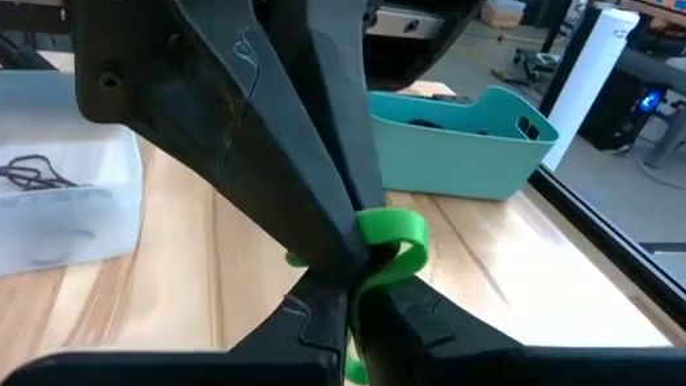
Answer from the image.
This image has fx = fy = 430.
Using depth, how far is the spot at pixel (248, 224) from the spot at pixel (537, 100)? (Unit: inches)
136.0 inches
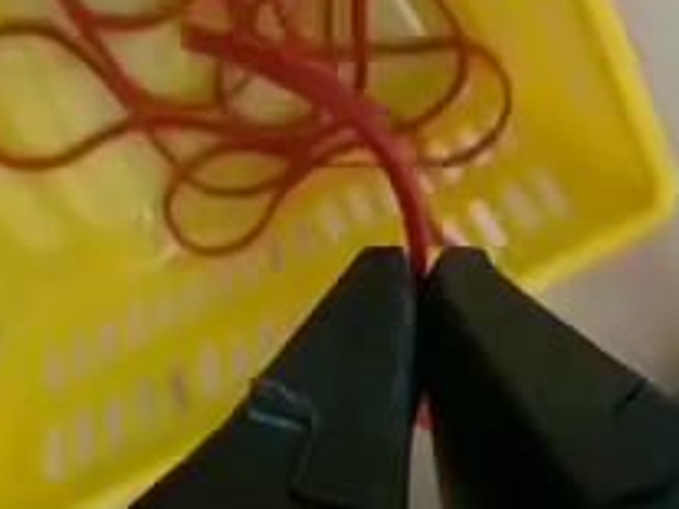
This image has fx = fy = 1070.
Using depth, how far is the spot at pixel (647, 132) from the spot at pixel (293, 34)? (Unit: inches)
3.0 inches
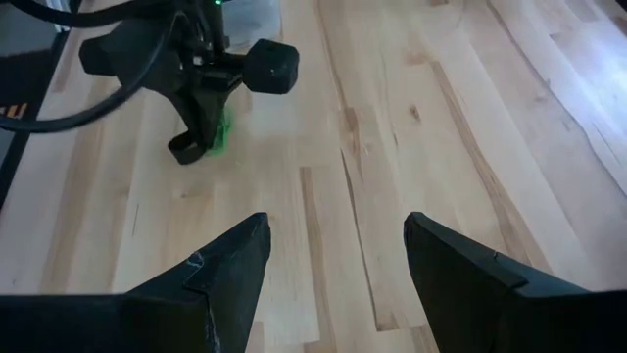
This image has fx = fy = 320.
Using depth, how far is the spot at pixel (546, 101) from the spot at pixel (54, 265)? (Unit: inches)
19.9 inches
